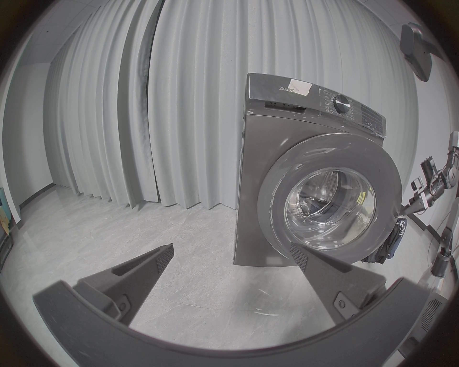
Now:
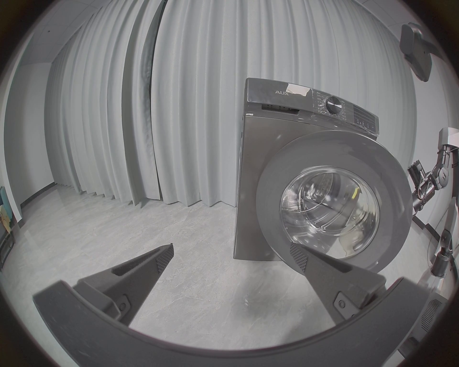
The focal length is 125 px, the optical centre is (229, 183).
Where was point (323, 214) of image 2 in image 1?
[327, 218]
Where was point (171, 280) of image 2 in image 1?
[168, 287]
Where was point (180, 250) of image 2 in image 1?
[178, 255]
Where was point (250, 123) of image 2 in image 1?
[252, 122]
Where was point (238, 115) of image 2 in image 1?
[238, 114]
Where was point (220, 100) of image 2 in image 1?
[219, 99]
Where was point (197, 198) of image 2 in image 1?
[196, 200]
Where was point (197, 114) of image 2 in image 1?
[195, 113]
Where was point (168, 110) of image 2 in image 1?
[165, 109]
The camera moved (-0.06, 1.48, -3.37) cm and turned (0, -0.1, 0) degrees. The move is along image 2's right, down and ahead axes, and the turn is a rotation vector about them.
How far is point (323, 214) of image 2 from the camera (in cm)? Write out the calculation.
In image 1: (327, 218)
Lens distortion: too large to triangulate
Estimated depth ≈ 46.9 cm
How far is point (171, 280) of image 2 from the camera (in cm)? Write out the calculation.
In image 1: (168, 287)
Lens distortion: too large to triangulate
Estimated depth ≈ 49.2 cm
